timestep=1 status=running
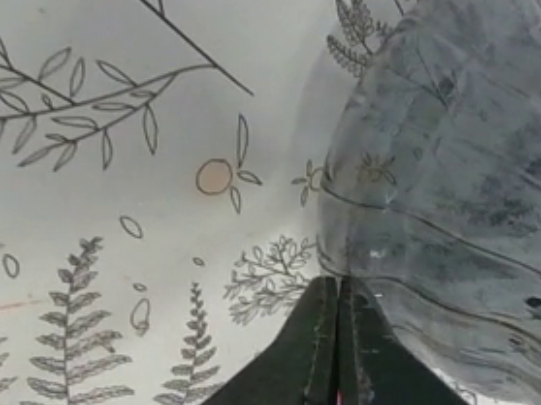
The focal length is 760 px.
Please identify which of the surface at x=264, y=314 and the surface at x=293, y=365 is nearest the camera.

It's the surface at x=293, y=365.

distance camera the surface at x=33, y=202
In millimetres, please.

Close to 136 millimeters.

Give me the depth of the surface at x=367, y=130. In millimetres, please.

154 millimeters from the camera.

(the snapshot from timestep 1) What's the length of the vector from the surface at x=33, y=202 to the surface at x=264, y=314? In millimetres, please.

~68 millimeters

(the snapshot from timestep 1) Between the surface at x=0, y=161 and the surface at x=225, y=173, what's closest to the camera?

The surface at x=0, y=161, by the look of it.

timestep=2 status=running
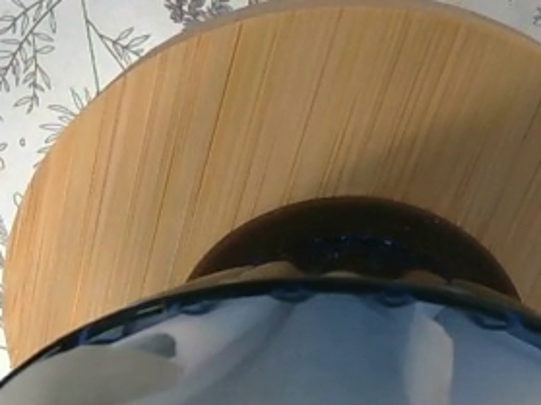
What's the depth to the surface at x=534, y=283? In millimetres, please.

Approximately 124 millimeters.

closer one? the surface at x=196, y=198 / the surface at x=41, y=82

The surface at x=196, y=198.

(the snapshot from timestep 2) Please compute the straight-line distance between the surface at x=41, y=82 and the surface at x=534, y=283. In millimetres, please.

Looks like 199 millimeters.

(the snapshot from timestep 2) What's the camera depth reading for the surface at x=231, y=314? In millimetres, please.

85 millimeters from the camera.

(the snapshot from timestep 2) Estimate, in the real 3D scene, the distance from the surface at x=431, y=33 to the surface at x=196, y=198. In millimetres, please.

approx 46 millimeters

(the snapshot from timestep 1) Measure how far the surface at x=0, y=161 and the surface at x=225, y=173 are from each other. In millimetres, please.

Looks like 44 millimeters.

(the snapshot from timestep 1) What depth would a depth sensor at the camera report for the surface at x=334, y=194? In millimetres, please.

The depth is 164 millimeters.

